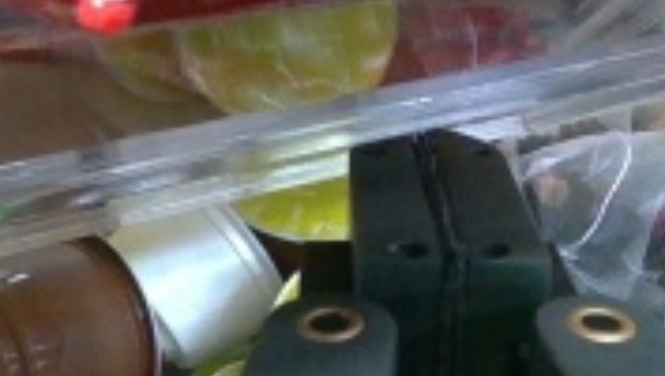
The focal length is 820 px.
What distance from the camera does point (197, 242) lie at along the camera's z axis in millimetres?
186

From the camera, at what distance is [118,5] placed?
0.114 feet

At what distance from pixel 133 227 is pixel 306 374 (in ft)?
0.413

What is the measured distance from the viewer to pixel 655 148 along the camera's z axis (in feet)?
0.791

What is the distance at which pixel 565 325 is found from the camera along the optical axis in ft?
0.256

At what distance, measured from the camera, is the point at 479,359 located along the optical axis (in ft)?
0.280

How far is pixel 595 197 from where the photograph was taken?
228mm

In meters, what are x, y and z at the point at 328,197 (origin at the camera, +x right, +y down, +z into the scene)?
(-0.001, 0.002, 0.193)

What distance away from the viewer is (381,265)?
3.36 inches

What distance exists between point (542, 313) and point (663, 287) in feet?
0.567

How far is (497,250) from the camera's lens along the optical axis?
0.087 m

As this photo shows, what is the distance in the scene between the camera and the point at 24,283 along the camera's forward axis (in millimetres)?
177

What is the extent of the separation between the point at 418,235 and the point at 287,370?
2.5 centimetres

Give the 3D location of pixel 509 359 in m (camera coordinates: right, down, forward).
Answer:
(0.019, 0.018, 0.084)

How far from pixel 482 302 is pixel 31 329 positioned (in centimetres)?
12.0

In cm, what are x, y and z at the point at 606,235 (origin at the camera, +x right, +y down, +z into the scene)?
(8.0, 1.4, 23.3)
